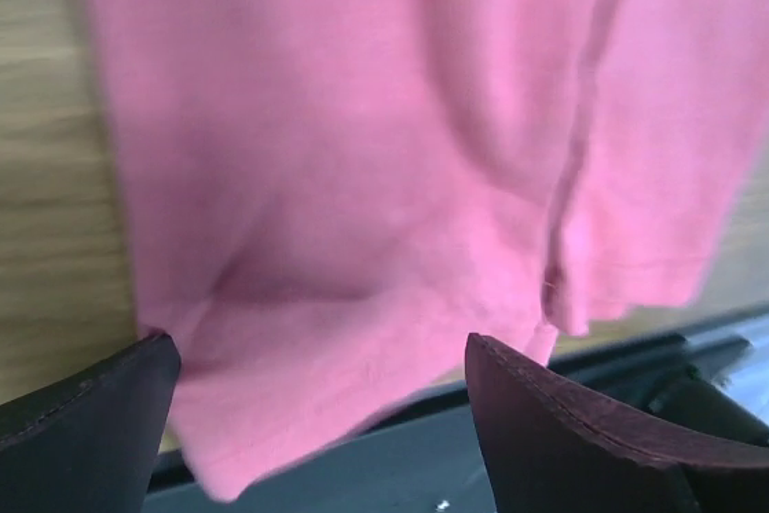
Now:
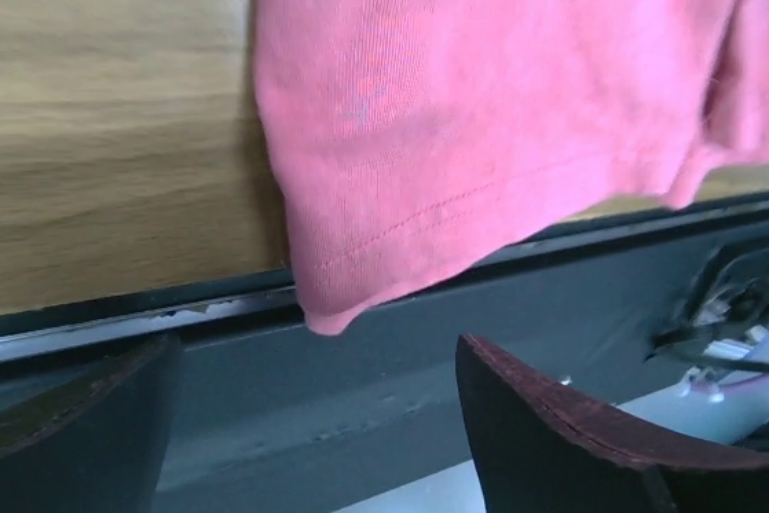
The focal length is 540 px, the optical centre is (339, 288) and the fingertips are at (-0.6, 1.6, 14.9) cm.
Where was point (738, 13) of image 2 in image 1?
[559, 234]
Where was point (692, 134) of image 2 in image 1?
[536, 320]
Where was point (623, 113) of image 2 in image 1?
[475, 315]
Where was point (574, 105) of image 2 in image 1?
[433, 317]
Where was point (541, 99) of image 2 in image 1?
[404, 321]
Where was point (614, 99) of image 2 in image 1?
[466, 308]
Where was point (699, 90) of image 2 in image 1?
[536, 291]
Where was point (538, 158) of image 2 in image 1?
[406, 354]
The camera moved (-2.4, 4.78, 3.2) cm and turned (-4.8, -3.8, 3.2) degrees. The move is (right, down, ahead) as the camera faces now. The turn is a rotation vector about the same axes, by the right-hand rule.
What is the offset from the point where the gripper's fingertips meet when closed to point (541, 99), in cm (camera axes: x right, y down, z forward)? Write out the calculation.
Match in image 1: (404, 321)
Lens distortion: small
Corrected for the turn = (404, 321) rotated by (4.8, 3.8, -3.2) degrees = (441, 271)
Parallax in y = 271 - 99 = 172 px
Pixels from centre = 271 - 288 = -17 px
Depth = (focal length × move down - pixels from centre × move ahead) / parallax = (540 × 4.78 - (-17) × 3.2) / 172 = (2581.2 - (-54.4)) / 172 = 2635.6 / 172 = 15.3 cm
Right of the camera = (x - centre x) × depth / focal length = (541 - 339) × 15.3 / 540 = 5.7 cm
Down from the camera = (y - centre y) × depth / focal length = (99 - 288) × 15.3 / 540 = -5.4 cm
Offset = (right, down, depth) - fingertips = (5.7, -5.4, 15.3) - (-0.6, 1.6, 14.9) = (6.3, -7.0, 0.4) cm
Between the fingers? no
